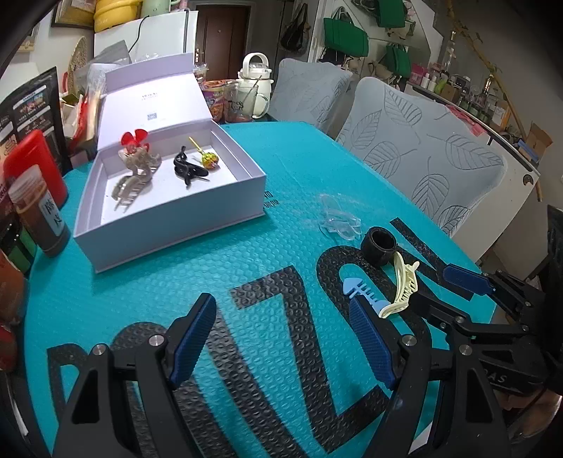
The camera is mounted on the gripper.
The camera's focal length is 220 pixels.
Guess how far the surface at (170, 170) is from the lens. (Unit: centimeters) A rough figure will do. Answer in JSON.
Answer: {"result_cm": 31}
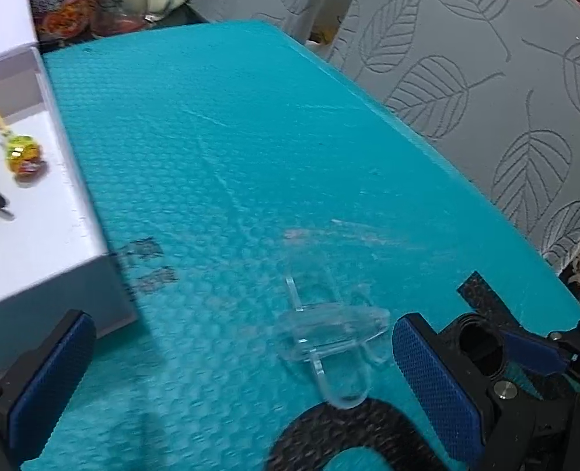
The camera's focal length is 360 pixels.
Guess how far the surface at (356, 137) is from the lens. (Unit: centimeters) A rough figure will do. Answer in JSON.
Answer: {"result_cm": 27}
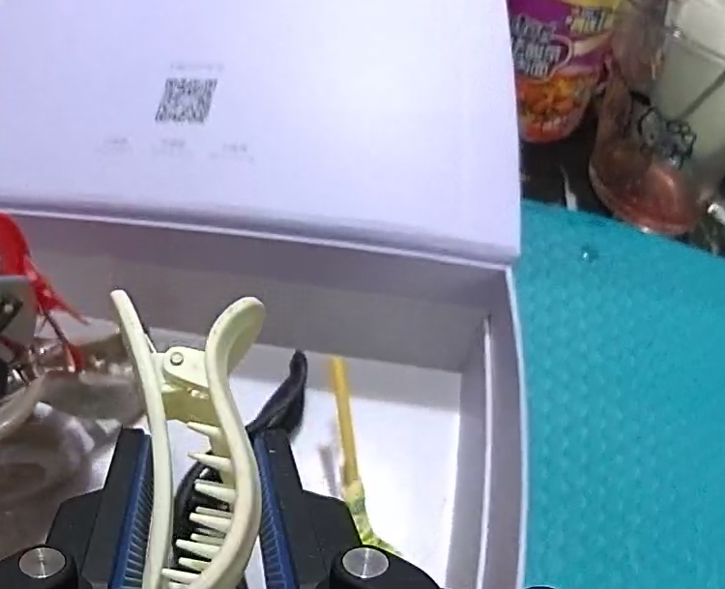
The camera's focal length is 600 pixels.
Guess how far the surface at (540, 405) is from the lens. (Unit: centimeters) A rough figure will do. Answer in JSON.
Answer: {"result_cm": 21}
